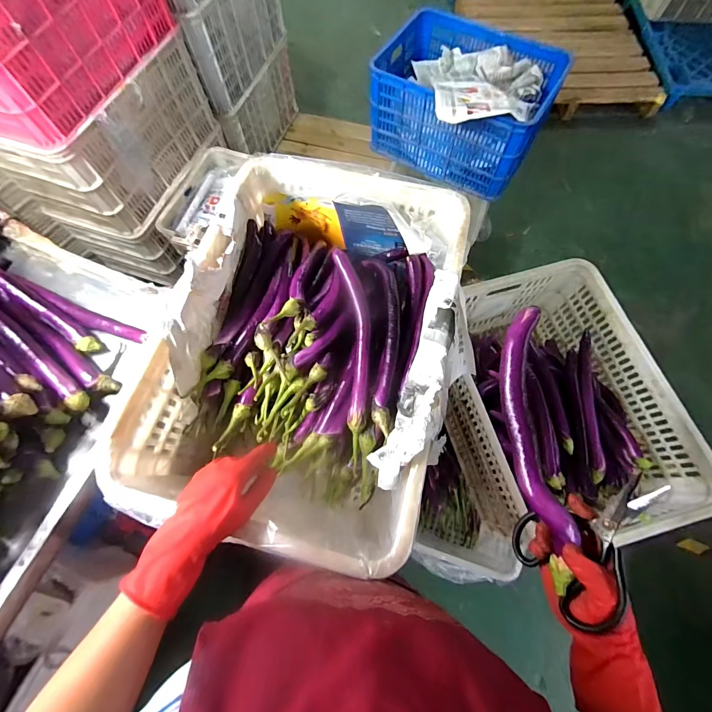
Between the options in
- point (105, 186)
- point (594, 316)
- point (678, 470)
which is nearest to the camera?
point (678, 470)

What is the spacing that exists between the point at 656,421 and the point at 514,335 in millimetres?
615

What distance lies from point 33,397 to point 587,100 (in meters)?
2.833

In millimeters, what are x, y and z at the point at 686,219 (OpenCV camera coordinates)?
(1588, -654, 1661)

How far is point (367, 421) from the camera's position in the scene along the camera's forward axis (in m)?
0.541

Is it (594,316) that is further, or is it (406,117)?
(406,117)

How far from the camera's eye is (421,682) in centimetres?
21.7

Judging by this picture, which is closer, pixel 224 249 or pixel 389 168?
pixel 224 249

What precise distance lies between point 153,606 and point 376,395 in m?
0.357

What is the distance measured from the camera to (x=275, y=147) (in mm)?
1724

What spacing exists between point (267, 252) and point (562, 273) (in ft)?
2.474

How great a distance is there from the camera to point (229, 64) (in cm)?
126.0

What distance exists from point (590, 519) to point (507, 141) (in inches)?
48.40

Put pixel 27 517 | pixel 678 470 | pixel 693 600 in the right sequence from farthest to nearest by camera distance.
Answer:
pixel 693 600
pixel 678 470
pixel 27 517

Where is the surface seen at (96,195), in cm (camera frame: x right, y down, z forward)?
(-75.5, -46.7, 100.4)

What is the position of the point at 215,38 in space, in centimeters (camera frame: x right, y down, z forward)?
(-47.5, -107.3, 116.7)

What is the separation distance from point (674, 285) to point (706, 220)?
30.1cm

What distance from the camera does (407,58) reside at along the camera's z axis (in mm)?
1377

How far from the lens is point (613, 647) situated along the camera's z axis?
0.344 meters

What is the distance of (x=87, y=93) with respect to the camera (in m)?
0.874

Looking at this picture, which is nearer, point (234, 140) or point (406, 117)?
point (406, 117)

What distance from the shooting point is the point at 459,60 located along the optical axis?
1343 millimetres

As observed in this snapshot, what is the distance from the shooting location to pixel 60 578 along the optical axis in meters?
0.780
